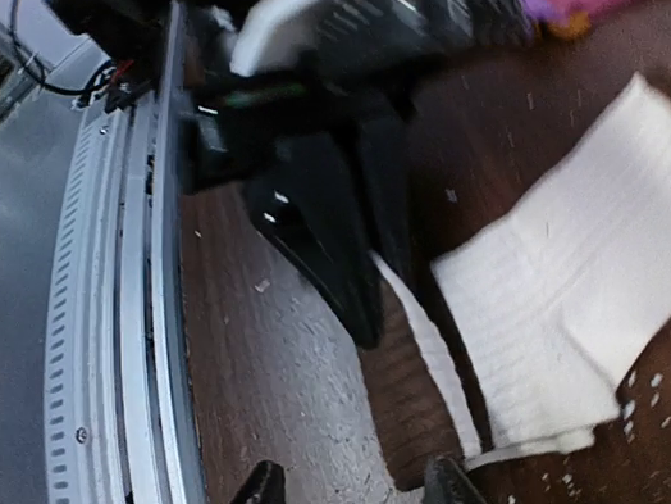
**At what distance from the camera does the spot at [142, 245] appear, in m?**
about 0.27 m

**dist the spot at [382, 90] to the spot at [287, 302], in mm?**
about 106 mm

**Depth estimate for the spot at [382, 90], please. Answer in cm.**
about 16 cm

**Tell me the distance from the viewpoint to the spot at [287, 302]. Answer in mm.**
about 206 mm

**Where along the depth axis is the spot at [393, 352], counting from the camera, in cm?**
about 15 cm

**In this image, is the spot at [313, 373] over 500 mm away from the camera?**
no

